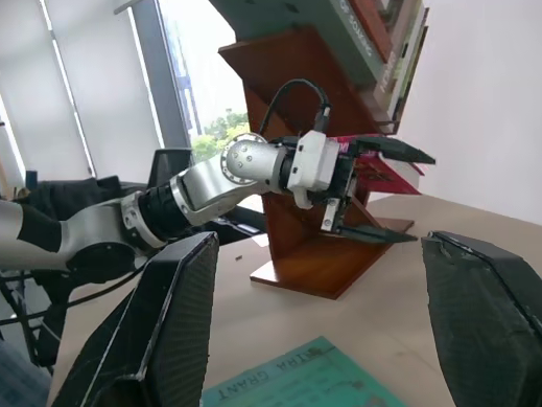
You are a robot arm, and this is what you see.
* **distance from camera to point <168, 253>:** 0.086 m
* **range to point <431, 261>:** 0.096 m
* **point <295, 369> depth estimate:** 0.398 m
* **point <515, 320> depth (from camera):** 0.064 m
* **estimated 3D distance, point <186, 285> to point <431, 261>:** 0.057 m
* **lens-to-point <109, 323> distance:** 0.068 m
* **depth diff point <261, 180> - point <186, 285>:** 0.344 m
